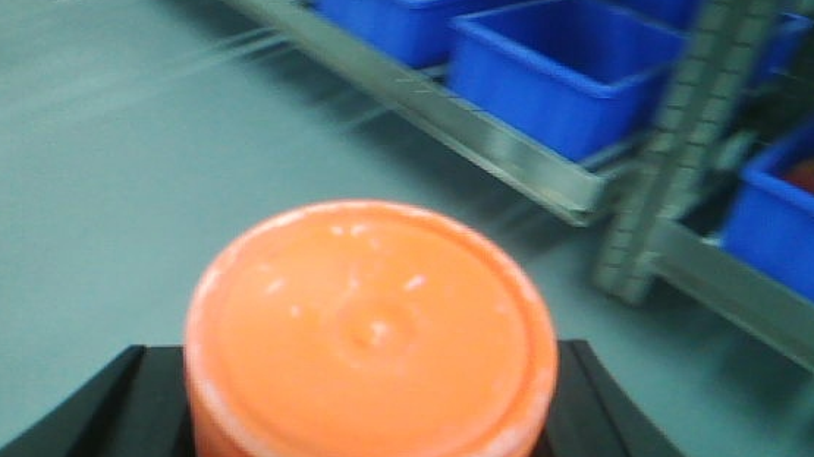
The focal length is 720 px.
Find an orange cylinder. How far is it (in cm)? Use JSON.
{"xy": [370, 333], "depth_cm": 10.2}
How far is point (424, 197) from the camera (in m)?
1.783
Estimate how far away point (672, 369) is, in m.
1.443
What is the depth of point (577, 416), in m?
0.105
